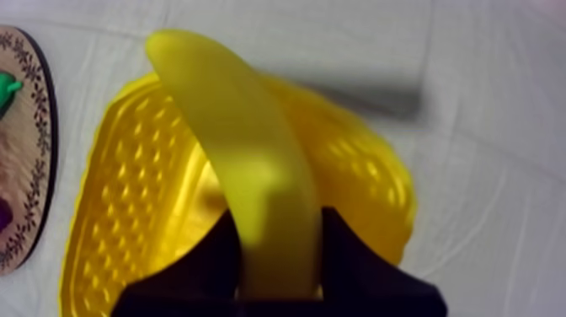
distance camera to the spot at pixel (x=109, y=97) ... 0.261 m
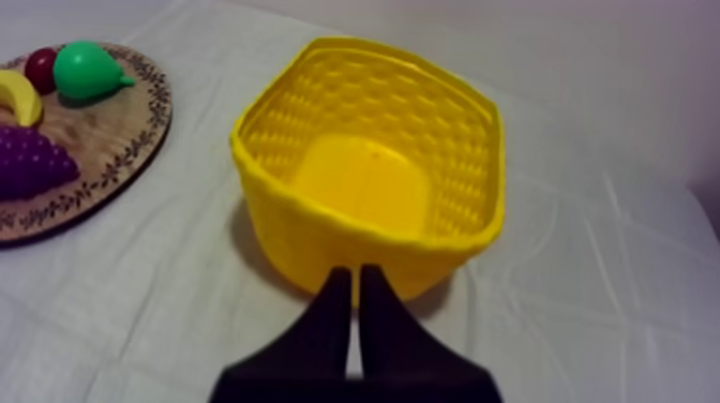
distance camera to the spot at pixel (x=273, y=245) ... 0.258 m
